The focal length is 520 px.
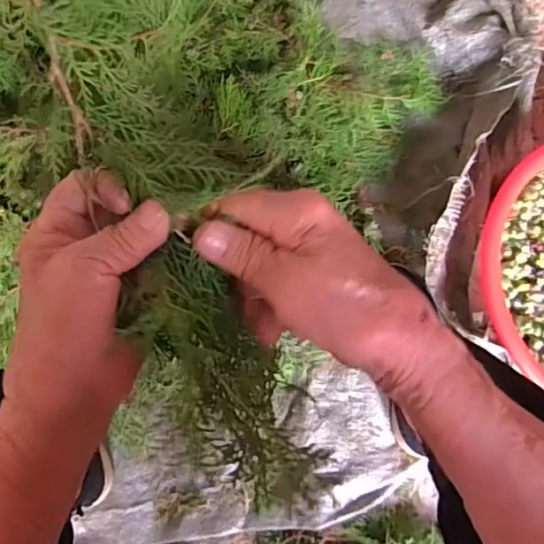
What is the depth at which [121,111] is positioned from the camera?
26.8 centimetres

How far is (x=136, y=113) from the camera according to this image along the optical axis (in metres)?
0.27

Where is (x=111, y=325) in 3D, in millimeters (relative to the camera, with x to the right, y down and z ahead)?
(-76, 23, 239)

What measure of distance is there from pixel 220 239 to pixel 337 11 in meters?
0.65

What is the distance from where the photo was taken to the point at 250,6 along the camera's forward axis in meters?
0.73

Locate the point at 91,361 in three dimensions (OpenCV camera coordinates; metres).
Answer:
(-0.082, 0.039, 0.234)

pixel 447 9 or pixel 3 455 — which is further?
pixel 447 9

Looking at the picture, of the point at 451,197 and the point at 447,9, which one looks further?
the point at 447,9

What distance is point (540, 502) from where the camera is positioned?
235 mm

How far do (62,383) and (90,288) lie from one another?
0.04 m

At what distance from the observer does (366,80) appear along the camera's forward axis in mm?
740

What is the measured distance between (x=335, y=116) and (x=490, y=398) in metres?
0.55

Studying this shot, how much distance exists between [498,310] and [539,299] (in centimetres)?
7.8

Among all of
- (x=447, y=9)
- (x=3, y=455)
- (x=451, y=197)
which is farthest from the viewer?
(x=447, y=9)

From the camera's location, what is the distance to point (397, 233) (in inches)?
29.56

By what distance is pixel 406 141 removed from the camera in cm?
75.9

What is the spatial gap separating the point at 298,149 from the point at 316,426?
0.36 m

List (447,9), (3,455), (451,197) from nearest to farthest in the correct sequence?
1. (3,455)
2. (451,197)
3. (447,9)

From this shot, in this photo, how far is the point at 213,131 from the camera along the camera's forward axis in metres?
0.66

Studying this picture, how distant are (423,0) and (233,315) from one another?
692 millimetres

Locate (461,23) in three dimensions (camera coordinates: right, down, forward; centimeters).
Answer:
(26.3, -35.4, 73.2)

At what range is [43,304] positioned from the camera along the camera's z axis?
229mm
